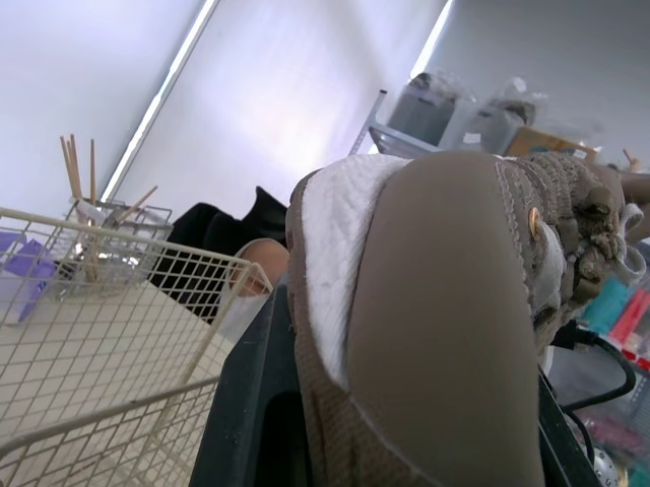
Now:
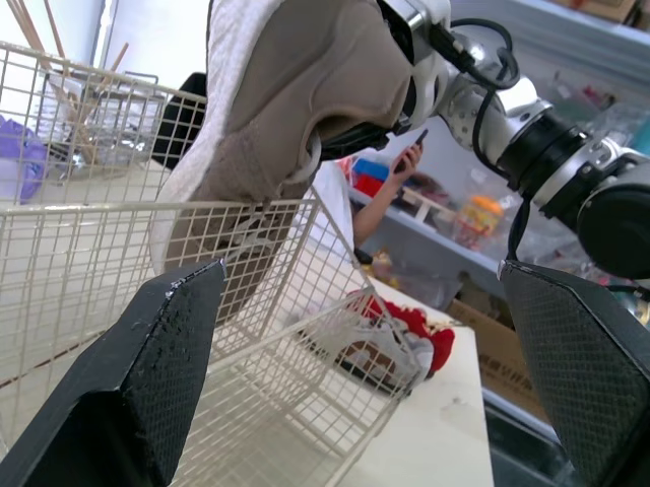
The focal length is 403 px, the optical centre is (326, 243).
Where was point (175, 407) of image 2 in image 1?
on the gripper
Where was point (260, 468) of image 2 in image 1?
out of view
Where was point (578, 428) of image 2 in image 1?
on the gripper
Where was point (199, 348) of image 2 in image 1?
on the gripper
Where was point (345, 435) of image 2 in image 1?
out of view
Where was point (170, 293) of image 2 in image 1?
on the gripper
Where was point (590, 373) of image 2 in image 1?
on the gripper
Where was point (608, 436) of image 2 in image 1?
on the gripper
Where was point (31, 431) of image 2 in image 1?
on the gripper
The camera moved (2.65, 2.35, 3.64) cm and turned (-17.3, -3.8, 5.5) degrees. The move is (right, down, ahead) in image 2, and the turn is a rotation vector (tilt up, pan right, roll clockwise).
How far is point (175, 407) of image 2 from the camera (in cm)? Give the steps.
In image 1: it moves with the camera, so can't triangulate
Depth by eye ≈ 7.0 cm
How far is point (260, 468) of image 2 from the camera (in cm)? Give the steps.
In image 1: out of view, so can't triangulate
Depth by eye ≈ 30.3 cm
